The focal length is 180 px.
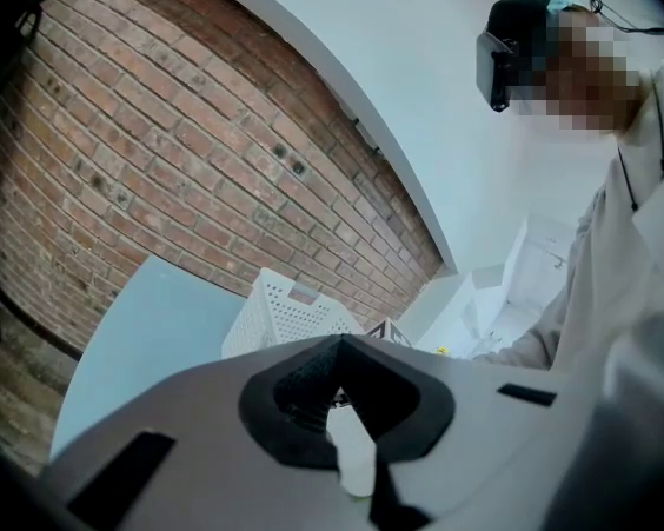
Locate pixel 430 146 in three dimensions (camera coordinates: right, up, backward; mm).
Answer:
(318, 382, -454)

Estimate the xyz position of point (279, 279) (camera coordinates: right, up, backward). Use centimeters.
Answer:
(-10.7, -3.0, -35.9)

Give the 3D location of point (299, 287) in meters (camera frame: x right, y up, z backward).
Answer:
(-0.072, -0.050, -0.393)

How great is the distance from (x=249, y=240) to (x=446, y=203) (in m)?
0.744

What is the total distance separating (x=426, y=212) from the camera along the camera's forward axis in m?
0.646

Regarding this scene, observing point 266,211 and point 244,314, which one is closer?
point 244,314

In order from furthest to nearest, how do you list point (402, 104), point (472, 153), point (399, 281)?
point (399, 281) → point (472, 153) → point (402, 104)

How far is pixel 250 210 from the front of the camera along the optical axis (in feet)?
1.507

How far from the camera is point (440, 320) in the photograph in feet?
3.359

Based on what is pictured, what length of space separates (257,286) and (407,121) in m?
0.567

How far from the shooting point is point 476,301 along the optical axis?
1.557m

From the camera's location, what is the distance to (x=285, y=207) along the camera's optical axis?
1.641ft

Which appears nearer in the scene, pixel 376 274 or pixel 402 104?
pixel 402 104

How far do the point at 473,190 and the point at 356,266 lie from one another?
0.700 m

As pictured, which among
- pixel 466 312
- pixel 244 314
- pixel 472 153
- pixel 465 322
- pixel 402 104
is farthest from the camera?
pixel 465 322

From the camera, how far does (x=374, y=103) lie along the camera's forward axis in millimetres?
326

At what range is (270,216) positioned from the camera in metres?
0.492

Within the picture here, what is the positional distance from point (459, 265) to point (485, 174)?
53.9 centimetres

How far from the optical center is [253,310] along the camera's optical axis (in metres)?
0.281

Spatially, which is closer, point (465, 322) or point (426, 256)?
point (426, 256)

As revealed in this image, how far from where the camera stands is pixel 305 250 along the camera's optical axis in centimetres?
59.6

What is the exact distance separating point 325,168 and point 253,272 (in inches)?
15.62

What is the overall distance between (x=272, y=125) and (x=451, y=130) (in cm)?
61.2
